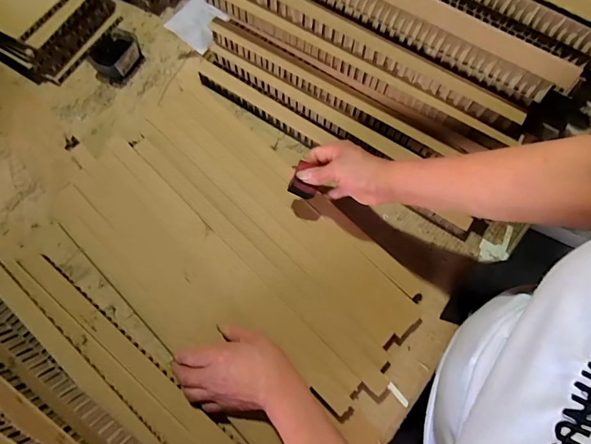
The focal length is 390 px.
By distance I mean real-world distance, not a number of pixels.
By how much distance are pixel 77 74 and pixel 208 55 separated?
231 millimetres

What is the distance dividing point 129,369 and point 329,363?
10.17 inches

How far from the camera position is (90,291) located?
0.554 m

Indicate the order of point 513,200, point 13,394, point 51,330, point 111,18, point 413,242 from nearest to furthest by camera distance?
point 513,200 → point 13,394 → point 51,330 → point 413,242 → point 111,18

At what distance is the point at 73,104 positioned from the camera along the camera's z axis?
657 millimetres

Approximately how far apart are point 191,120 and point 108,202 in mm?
176

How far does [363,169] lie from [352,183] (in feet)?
0.075

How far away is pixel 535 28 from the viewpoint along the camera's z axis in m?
0.497

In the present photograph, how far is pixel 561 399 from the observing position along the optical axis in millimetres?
213

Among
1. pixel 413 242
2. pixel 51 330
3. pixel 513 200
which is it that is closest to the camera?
pixel 513 200

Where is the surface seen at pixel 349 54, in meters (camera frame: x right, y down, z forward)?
(0.075, -0.231, 0.543)

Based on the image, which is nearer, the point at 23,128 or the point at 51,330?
the point at 51,330

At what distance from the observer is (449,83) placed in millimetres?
514

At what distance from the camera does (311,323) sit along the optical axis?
53.2 centimetres

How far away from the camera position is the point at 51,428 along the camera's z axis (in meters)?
0.445

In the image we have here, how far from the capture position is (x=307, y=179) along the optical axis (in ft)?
1.746

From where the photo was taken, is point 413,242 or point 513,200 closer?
point 513,200

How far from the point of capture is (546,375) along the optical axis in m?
0.226

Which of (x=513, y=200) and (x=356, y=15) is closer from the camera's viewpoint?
(x=513, y=200)

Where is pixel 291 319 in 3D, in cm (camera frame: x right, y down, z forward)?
(-0.5, 13.1, 53.2)

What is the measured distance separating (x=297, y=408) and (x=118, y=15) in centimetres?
71.5

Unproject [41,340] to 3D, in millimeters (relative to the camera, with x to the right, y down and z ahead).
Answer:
(-321, 149, 498)

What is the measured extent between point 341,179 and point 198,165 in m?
0.232
